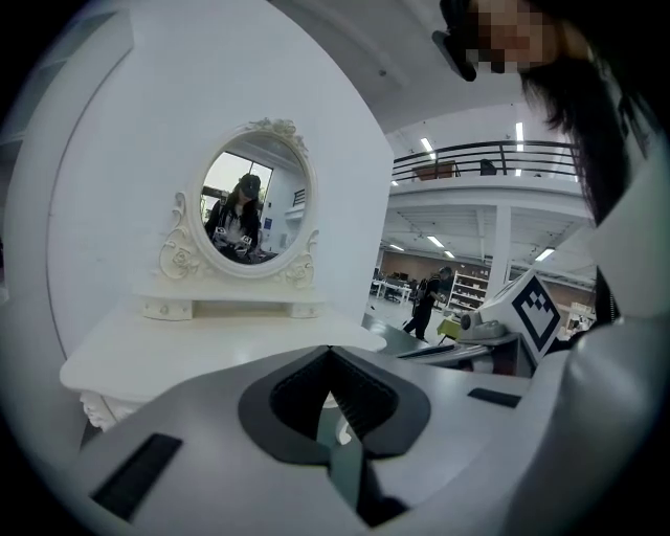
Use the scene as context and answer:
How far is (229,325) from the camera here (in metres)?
0.467

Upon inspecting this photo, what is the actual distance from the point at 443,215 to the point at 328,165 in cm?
324.7

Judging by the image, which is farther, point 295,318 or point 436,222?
point 436,222

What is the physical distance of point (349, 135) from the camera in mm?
788

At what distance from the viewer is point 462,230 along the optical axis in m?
3.281

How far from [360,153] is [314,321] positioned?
3.394ft

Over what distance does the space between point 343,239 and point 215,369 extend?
2.733 feet

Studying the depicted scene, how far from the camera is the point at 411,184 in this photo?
2.759 m

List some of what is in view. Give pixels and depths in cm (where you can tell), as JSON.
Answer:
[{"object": "tabletop", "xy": [209, 351], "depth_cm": 31.6}, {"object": "oval mirror", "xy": [251, 215]}]

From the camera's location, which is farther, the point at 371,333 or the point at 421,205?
the point at 421,205

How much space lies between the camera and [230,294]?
0.504 metres

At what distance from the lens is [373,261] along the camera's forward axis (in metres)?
1.173

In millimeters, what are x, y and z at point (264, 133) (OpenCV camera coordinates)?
(-283, -558, 508)

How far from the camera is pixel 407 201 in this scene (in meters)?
2.889

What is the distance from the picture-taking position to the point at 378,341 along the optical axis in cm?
60.5

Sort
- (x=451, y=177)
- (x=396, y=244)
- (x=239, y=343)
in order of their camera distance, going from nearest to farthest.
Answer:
(x=239, y=343)
(x=451, y=177)
(x=396, y=244)

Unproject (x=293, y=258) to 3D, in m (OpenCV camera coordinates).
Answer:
(-0.180, -0.043, 0.715)

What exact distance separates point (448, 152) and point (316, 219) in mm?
3784
